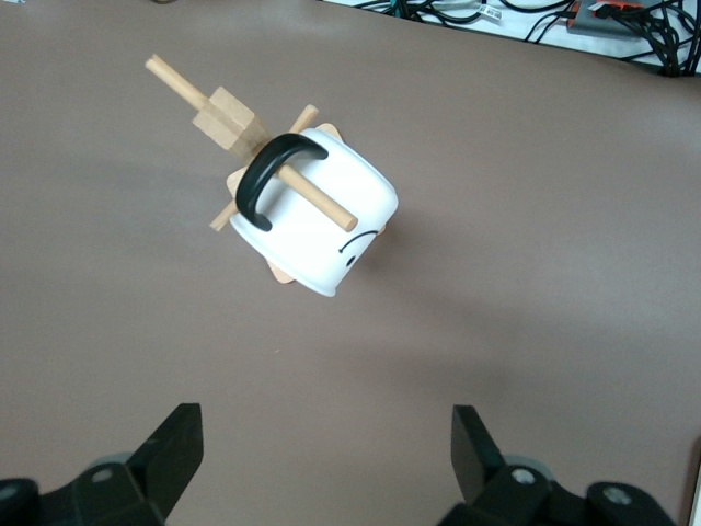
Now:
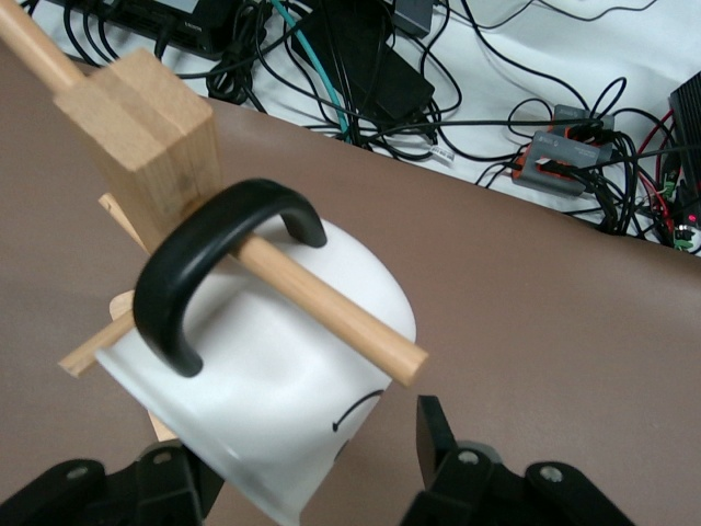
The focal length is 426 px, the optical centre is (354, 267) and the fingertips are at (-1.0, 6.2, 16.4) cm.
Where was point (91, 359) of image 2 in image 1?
[226, 221]
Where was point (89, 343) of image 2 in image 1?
[223, 212]
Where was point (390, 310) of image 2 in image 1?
[369, 192]
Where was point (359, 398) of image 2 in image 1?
[355, 236]
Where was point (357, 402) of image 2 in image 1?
[353, 238]
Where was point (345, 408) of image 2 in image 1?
[345, 241]
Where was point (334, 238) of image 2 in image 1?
[334, 154]
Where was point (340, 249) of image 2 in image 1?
[336, 158]
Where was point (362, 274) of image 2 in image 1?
[350, 173]
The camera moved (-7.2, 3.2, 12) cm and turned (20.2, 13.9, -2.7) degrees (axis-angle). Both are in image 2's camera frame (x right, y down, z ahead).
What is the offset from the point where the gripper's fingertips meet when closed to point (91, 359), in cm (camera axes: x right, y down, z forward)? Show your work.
Same point in image 1: (226, 221)
Lens distortion: small, but the parallax is too slight for a reliable depth
Estimated depth: about 17.2 cm
Right of the camera = (x - centre x) * depth / focal length = (91 - 354) * 17.2 / 426 = -10.6 cm
Down from the camera = (y - centre y) * depth / focal length = (359 - 267) * 17.2 / 426 = 3.7 cm
Offset = (right, down, depth) - fingertips = (-10.6, 3.7, 17.2) - (-1.0, 6.2, 16.4) = (-9.6, -2.5, 0.8) cm
Is that point where the fingertips would close? no
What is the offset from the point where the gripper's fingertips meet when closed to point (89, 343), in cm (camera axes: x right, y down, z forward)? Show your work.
Same point in image 1: (223, 212)
Lens distortion: small, but the parallax is too slight for a reliable depth
Estimated depth: about 17.4 cm
Right of the camera = (x - centre x) * depth / focal length = (89 - 354) * 17.4 / 426 = -10.8 cm
Down from the camera = (y - centre y) * depth / focal length = (343 - 267) * 17.4 / 426 = 3.1 cm
Offset = (right, down, depth) - fingertips = (-10.8, 3.1, 17.4) - (-1.0, 6.2, 16.4) = (-9.8, -3.1, 1.0) cm
Is that point where the fingertips would close? no
